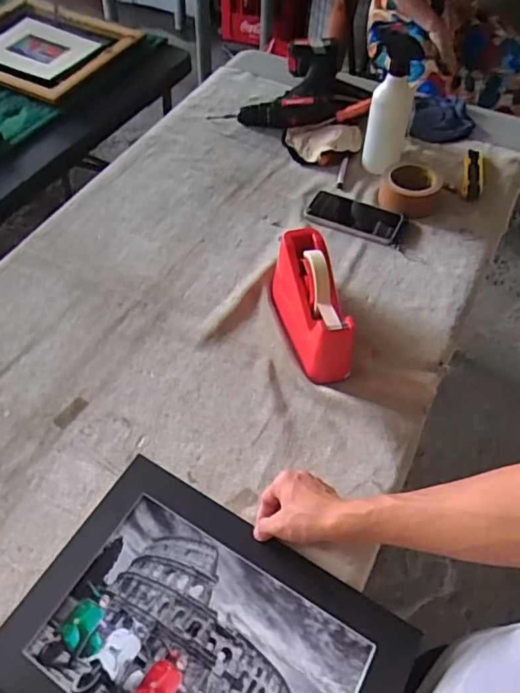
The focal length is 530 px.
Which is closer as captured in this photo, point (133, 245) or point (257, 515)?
point (257, 515)

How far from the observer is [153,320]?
0.798m

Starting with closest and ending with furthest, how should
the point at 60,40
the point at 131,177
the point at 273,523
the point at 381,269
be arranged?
the point at 273,523 < the point at 381,269 < the point at 131,177 < the point at 60,40

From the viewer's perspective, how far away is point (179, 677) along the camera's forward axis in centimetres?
52.0

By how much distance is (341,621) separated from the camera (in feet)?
1.816

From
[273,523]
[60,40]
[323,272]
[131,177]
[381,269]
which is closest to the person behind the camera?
[273,523]

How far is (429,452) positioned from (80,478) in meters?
1.234

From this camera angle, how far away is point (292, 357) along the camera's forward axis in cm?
74.8

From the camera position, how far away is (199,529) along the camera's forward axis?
608 millimetres

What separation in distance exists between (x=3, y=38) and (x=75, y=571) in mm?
1278

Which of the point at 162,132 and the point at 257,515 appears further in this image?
the point at 162,132

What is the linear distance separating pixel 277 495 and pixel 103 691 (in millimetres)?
252

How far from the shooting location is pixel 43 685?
0.513 metres

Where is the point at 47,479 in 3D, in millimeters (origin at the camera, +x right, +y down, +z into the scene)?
(-264, 165, 646)

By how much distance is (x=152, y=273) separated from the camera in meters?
0.864

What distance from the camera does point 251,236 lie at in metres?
0.913

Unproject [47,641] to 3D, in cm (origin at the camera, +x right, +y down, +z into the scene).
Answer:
(-21.8, 30.1, 53.5)

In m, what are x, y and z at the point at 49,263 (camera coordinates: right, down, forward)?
(-0.353, -0.139, 0.864)

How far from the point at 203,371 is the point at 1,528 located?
0.315 metres

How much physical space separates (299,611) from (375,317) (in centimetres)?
42.8

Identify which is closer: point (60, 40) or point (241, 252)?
point (241, 252)

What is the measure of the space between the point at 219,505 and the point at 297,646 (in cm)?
16.8

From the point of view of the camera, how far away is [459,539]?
450 millimetres
